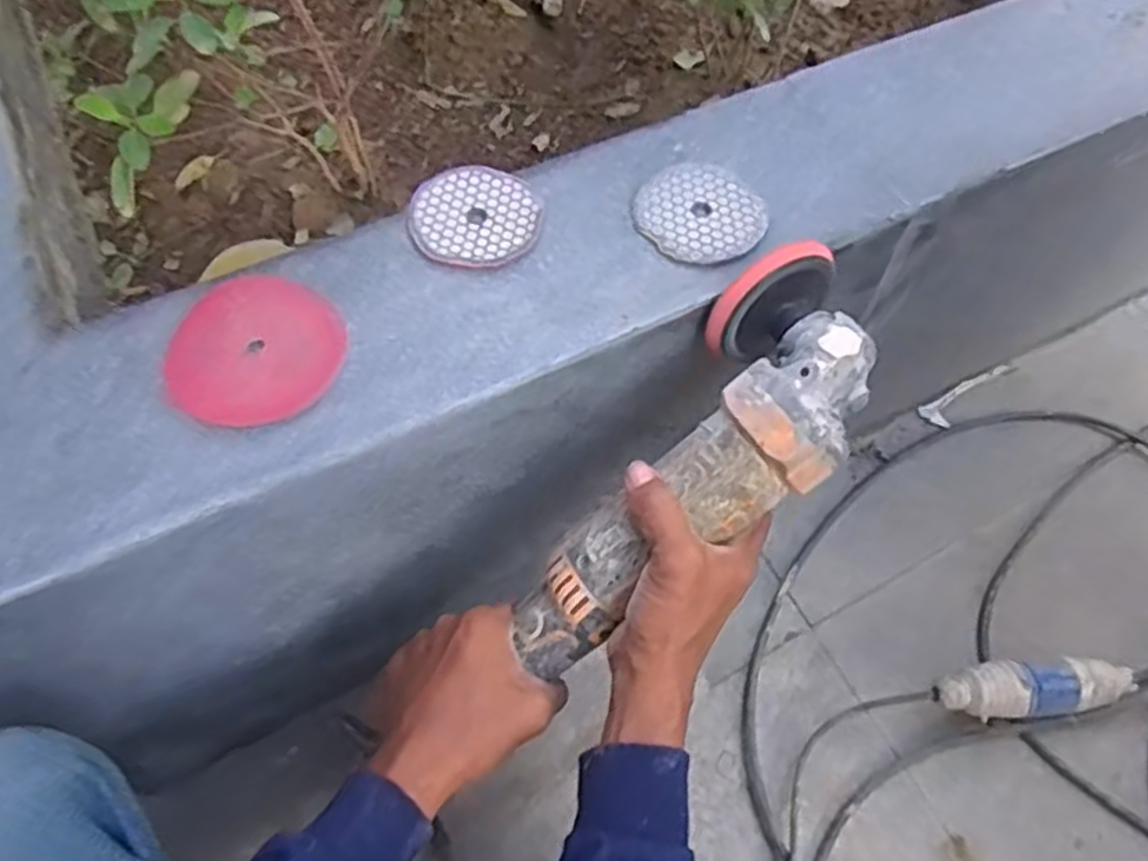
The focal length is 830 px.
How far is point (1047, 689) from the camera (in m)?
0.737
